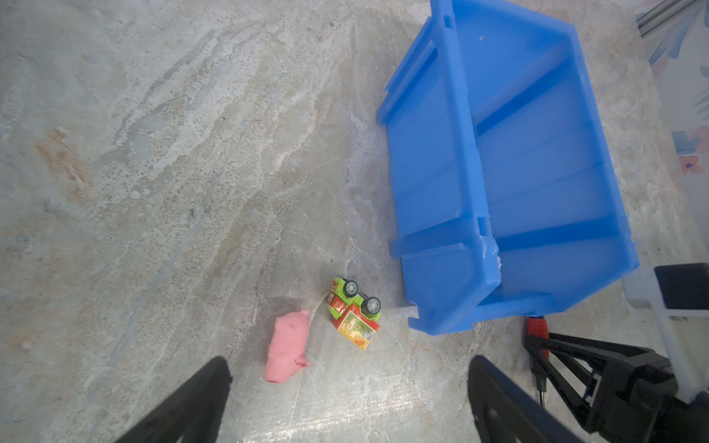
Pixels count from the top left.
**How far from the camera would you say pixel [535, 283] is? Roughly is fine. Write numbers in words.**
two hundred forty-seven millimetres

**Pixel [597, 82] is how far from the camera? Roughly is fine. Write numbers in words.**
four hundred seventeen millimetres

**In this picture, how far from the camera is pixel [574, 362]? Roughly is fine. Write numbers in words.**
two hundred sixty-one millimetres

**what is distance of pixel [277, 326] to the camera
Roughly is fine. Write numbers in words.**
one hundred eighty-one millimetres

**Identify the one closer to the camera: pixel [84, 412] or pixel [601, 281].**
pixel [84, 412]

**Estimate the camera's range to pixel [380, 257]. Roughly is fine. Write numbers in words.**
two hundred forty-one millimetres

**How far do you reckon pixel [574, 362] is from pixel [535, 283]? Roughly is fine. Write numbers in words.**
ninety-seven millimetres

